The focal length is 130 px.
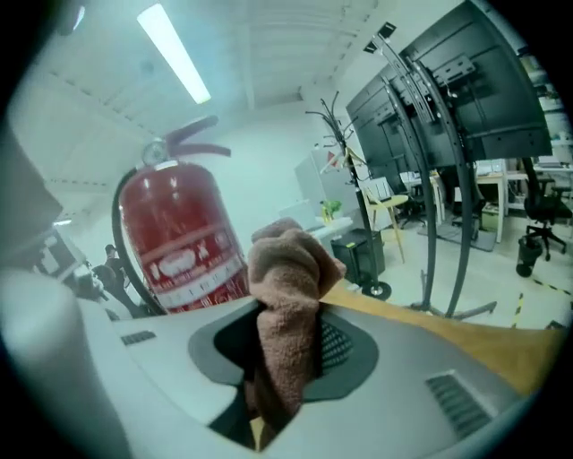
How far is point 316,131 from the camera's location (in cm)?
190.5

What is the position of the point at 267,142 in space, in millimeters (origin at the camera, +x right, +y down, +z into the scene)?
(-276, -1286, 1860)

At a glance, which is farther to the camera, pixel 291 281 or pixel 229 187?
pixel 229 187

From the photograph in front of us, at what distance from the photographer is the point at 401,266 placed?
3.944 ft

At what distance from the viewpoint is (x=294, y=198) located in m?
2.02

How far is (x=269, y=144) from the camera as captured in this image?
186.7cm

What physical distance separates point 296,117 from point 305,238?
2.52 meters

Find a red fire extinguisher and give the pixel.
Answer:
[183,241]

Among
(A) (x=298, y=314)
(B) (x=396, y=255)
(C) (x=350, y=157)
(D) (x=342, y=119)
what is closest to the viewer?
(A) (x=298, y=314)

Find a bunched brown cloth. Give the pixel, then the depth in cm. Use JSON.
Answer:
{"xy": [287, 288], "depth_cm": 7.1}

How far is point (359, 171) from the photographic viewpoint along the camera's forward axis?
181.6 cm

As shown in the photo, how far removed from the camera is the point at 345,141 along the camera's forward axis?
845 mm

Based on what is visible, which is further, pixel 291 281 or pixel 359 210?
pixel 359 210

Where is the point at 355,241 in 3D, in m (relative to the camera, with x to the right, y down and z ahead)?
(0.693, 0.141, 1.236)

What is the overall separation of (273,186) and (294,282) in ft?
6.57

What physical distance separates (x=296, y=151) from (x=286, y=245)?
2.20 metres

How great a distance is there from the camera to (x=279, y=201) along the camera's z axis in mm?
2003

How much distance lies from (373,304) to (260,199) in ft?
6.18

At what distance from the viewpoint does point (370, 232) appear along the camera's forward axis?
0.97 m
